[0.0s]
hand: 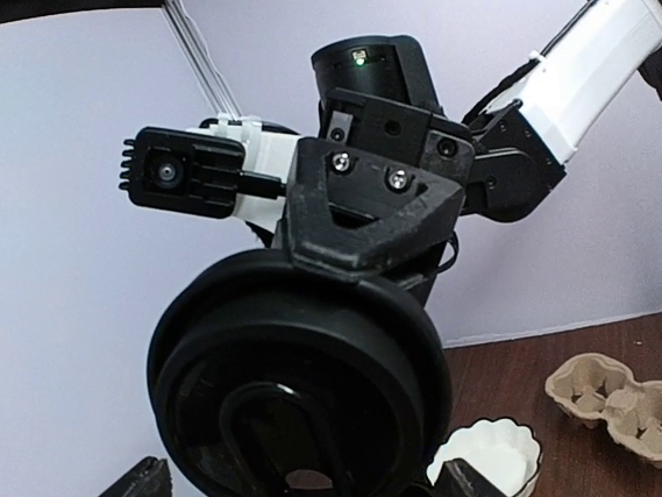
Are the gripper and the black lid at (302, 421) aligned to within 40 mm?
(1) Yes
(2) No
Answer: (1)
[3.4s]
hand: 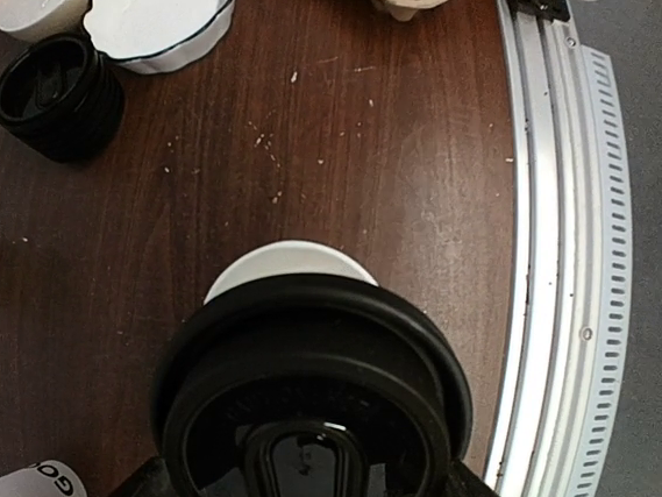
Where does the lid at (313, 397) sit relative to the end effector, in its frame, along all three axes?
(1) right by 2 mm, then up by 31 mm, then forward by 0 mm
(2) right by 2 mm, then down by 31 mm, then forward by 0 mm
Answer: (1)
